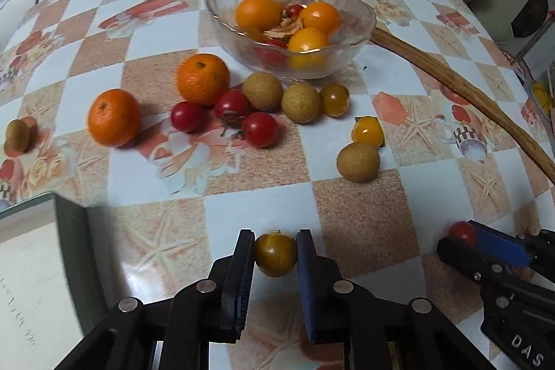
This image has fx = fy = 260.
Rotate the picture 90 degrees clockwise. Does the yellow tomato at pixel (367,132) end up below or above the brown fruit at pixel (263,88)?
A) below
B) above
A)
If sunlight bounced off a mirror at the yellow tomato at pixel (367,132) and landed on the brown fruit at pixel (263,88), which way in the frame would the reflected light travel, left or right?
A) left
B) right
A)
